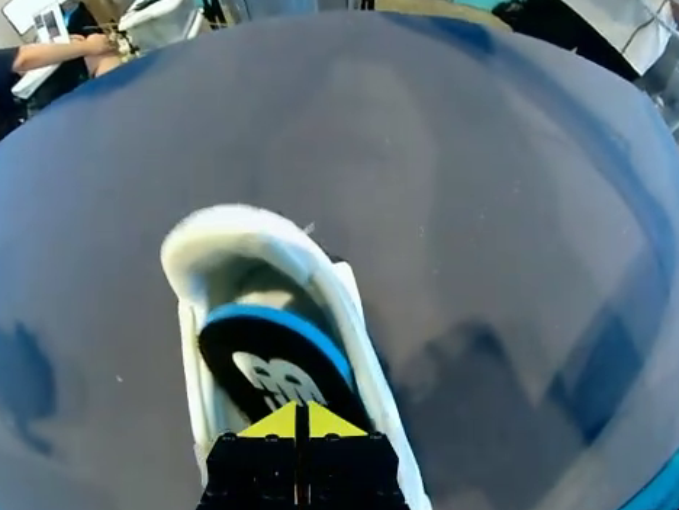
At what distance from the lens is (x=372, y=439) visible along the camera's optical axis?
77 mm

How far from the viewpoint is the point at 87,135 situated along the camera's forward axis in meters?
0.244

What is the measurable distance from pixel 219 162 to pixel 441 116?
196 mm

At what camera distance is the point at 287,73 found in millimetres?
260

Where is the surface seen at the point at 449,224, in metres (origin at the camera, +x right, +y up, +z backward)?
(0.081, 0.023, -0.215)

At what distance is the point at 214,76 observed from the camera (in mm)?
262

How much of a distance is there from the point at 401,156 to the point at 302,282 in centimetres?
16.7

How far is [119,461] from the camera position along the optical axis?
15.3 centimetres

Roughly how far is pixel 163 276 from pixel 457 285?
212 millimetres

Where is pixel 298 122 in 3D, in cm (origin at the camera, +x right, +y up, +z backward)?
(-3.2, 11.2, -24.0)

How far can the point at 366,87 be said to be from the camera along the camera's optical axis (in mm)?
255

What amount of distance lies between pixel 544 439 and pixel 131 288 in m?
0.347

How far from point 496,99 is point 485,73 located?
1.74 inches

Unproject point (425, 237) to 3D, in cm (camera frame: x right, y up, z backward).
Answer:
(6.1, 1.3, -21.2)

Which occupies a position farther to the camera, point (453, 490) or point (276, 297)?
point (453, 490)

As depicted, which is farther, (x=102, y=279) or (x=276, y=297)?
(x=102, y=279)

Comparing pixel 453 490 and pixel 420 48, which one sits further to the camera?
pixel 420 48

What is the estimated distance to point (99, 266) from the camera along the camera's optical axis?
0.200 metres

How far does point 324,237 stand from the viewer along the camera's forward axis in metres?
0.209

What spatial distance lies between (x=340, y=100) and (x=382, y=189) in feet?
0.316

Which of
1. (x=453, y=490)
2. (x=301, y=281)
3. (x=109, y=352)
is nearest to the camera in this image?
(x=301, y=281)

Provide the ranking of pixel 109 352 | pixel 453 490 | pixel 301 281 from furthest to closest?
1. pixel 109 352
2. pixel 453 490
3. pixel 301 281

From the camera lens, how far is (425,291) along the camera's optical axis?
20.0 cm
